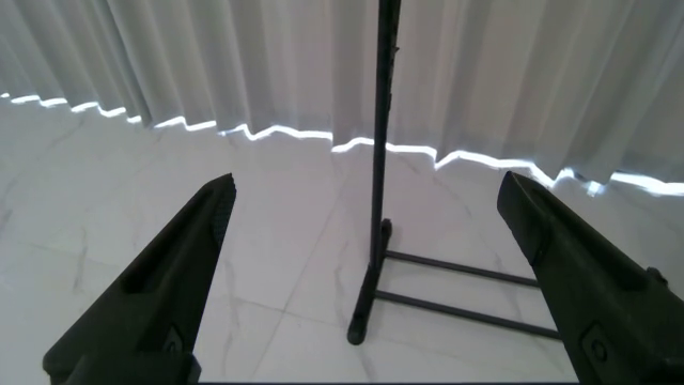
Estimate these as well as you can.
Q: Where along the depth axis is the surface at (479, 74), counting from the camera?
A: 122.6 centimeters.
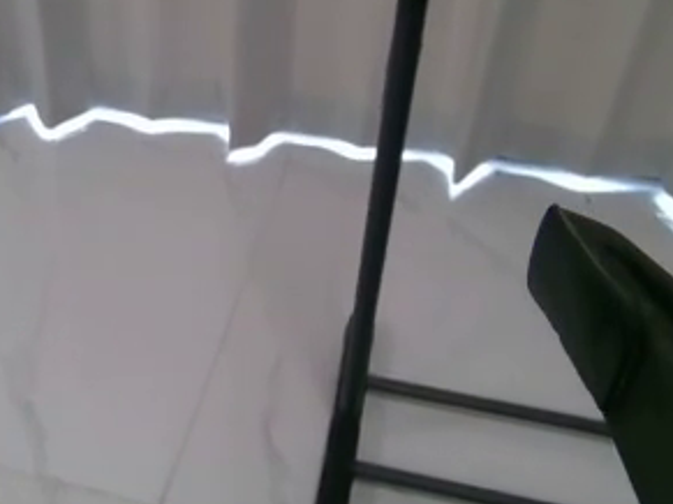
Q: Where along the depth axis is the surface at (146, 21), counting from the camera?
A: 138.9 centimeters.
